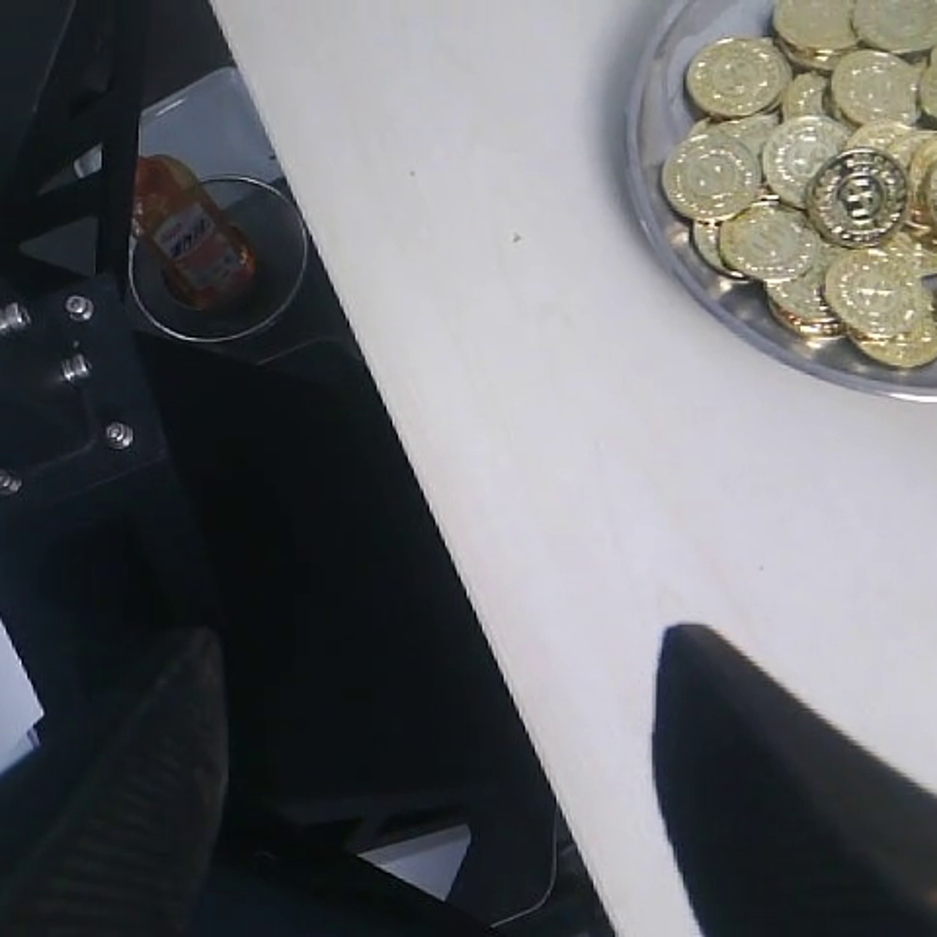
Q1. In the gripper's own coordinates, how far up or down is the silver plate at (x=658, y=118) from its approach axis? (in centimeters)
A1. It's 6 centimeters up in the gripper's frame.

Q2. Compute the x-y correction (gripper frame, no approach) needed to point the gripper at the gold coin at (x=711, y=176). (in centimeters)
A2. It's 10 centimeters right and 4 centimeters up in the gripper's frame.

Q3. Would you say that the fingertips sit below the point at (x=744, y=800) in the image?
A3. No.

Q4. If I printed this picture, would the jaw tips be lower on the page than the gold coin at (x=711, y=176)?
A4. Yes.

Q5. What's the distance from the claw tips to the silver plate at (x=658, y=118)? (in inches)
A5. Roughly 12 inches.

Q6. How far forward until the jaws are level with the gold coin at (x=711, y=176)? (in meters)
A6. That'd be 0.26 meters.

